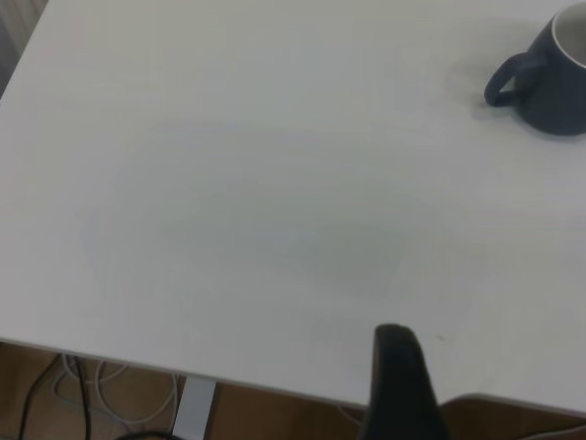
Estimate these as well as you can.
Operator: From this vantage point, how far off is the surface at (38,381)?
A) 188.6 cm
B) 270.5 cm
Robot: A) 188.6 cm
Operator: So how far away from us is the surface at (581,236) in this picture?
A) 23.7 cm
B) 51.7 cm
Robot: B) 51.7 cm
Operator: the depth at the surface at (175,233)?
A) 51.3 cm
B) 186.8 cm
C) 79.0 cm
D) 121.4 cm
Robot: A) 51.3 cm
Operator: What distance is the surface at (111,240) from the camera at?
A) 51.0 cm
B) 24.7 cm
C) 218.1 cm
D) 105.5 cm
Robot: A) 51.0 cm
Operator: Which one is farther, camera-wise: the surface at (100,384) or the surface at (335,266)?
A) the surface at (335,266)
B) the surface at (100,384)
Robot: B) the surface at (100,384)
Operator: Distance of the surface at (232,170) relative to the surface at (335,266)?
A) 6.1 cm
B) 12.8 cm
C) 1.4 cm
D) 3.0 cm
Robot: B) 12.8 cm
